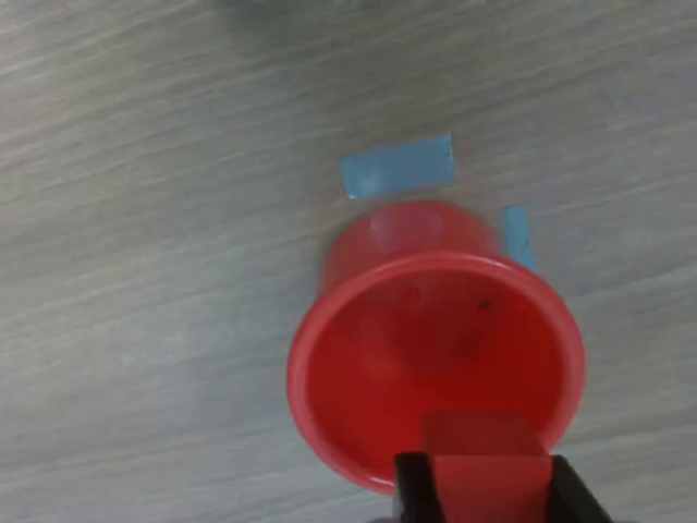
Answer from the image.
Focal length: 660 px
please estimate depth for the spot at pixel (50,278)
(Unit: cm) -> About 28.1 centimetres.
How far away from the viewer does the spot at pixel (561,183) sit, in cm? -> About 26.3 centimetres.
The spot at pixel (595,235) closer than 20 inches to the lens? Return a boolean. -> True
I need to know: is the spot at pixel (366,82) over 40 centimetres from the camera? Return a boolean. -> False
